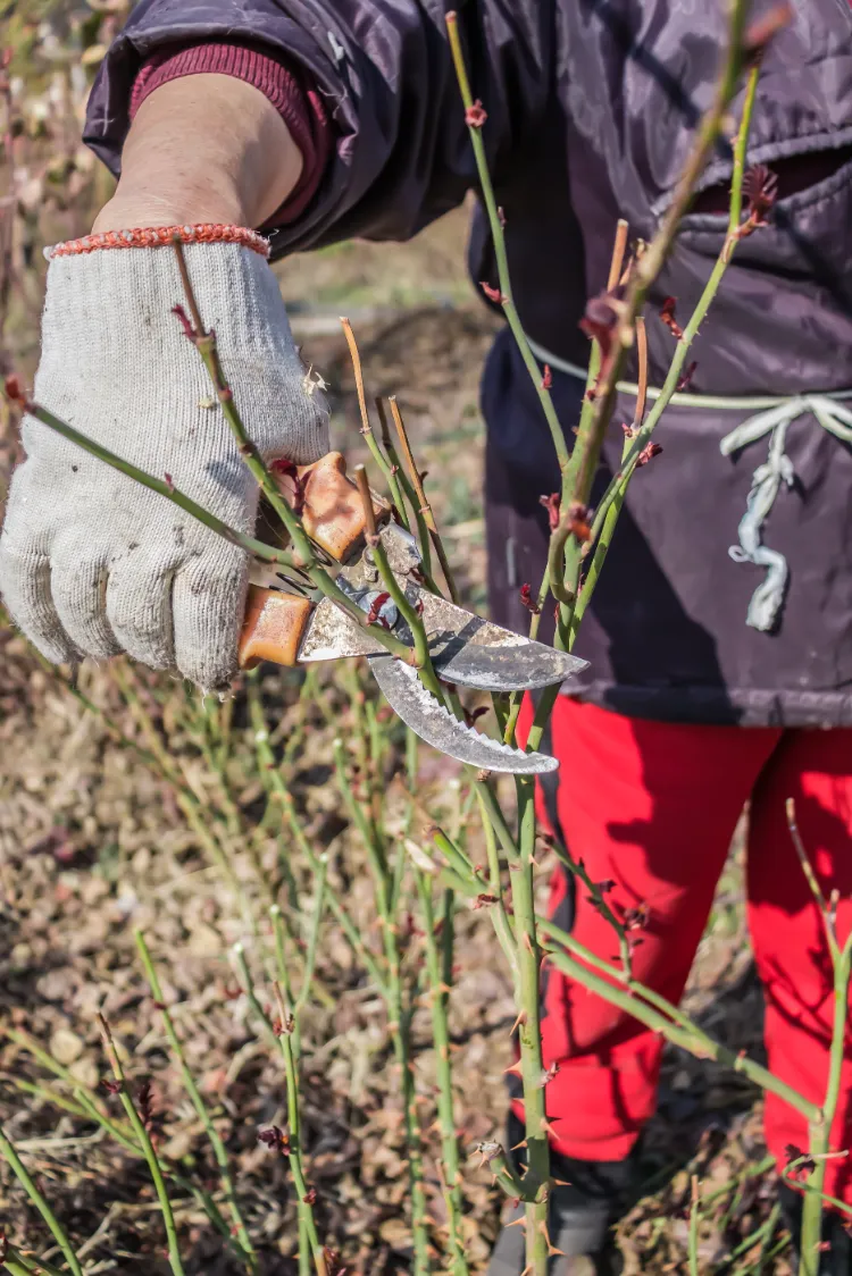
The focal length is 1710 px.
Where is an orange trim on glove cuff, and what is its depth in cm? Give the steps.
Position in the image: (163, 240)
Edge pixels: (48, 250), (267, 240)
Span in the image = √((267 - 48)² + (250 - 240)²) = 219 px
Physical span ≈ 8.1 cm
Distance from the camera = focal length · physical span / span in the image = 1710 · 8.1 / 219 = 63.2 cm
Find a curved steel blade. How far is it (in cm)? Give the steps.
Position in the image: (448, 646)
Edge pixels: (309, 626), (585, 666)
Span in the image = √((585 - 309)² + (666 - 626)²) = 279 px
Physical span ≈ 10.8 cm
Distance from the camera = focal length · physical span / span in the image = 1710 · 10.8 / 279 = 66.2 cm
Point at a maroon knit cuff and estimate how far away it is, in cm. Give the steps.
Position in the image: (270, 86)
Edge pixels: (168, 47), (327, 158)
Span in the image = √((327 - 168)² + (158 - 47)²) = 194 px
Physical span ≈ 7.8 cm
Distance from the camera = focal length · physical span / span in the image = 1710 · 7.8 / 194 = 68.8 cm
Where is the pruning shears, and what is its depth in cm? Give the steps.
Position in the image: (441, 618)
Edge pixels: (280, 485), (556, 761)
Span in the image = √((556 - 280)² + (761 - 485)²) = 390 px
Physical span ≈ 15.2 cm
Distance from the camera = focal length · physical span / span in the image = 1710 · 15.2 / 390 = 66.6 cm
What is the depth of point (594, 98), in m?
0.74
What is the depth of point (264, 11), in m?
0.68
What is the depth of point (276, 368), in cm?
66.7
